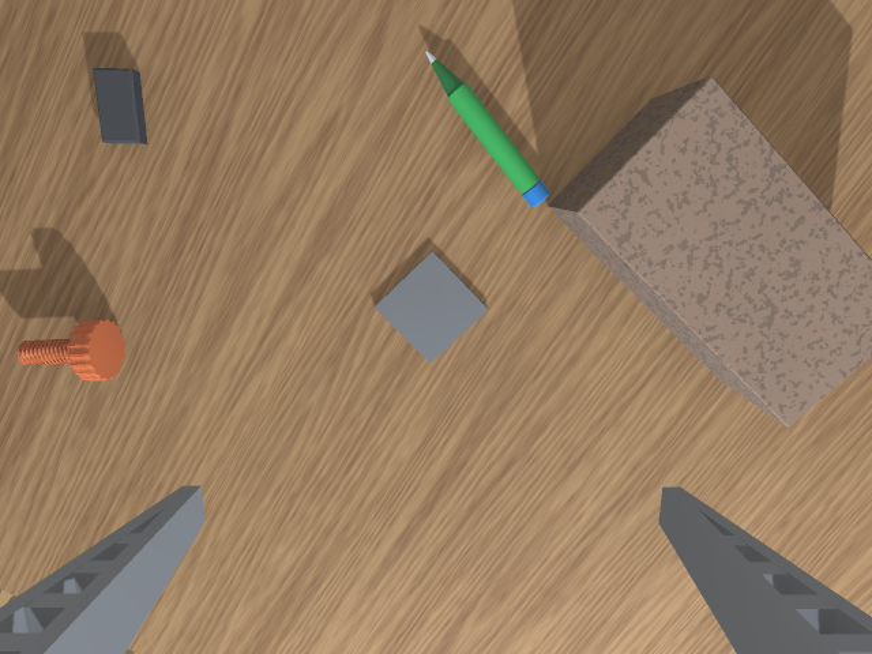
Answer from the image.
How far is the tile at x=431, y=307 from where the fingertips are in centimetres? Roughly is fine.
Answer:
24 centimeters
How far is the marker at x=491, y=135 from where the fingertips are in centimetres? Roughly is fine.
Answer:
25 centimeters
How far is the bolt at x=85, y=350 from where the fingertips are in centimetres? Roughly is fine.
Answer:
30 centimeters
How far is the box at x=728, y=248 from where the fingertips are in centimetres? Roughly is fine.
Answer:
23 centimeters
